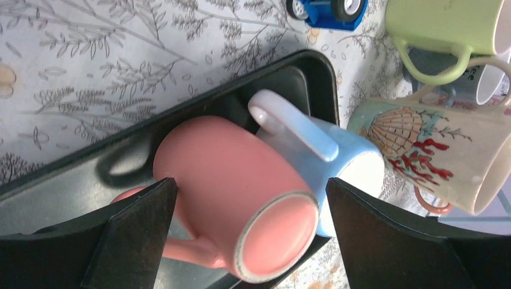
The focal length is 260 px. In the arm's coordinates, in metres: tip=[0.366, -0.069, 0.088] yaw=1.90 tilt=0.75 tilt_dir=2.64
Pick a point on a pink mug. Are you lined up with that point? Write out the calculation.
Pink mug: pixel (247, 210)
Going straight down, the gripper lands at: (252, 179)
Error right in the picture ≈ -0.016 m
Error up in the picture ≈ -0.002 m
Picture right, in the arm's axes = (cos(yaw), sin(yaw)) = (cos(1.90), sin(1.90)) = (-0.323, 0.946)
Picture up, in the arm's axes = (-sin(yaw), cos(yaw)) = (-0.946, -0.323)
Move = error right × picture right + error up × picture up = -0.016 × (-0.323, 0.946) + (-0.002) × (-0.946, -0.323) = (0.007, -0.014) m
Target = tip + move = (0.366, -0.069) + (0.007, -0.014) = (0.373, -0.083) m
Length of the move = √(0.007² + (-0.014)²) = 0.016 m
Lined up (within 0.02 m)? 0.016 < 0.02, so yes
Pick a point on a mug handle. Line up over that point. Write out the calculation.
Mug handle: pixel (460, 50)
Going straight down, the gripper lands at: (252, 179)
Error right in the picture ≈ 0.216 m
Error up in the picture ≈ 0.067 m
Picture right, in the arm's axes = (cos(yaw), sin(yaw)) = (cos(1.90), sin(1.90)) = (-0.323, 0.946)
Picture up, in the arm's axes = (-sin(yaw), cos(yaw)) = (-0.946, -0.323)
Move = error right × picture right + error up × picture up = 0.216 × (-0.323, 0.946) + 0.067 × (-0.946, -0.323) = (-0.133, 0.183) m
Target = tip + move = (0.366, -0.069) + (-0.133, 0.183) = (0.233, 0.114) m
Length of the move = √((-0.133)² + 0.183²) = 0.226 m
Already lined up (within 0.02 m)? 0.226 ≥ 0.02, so no
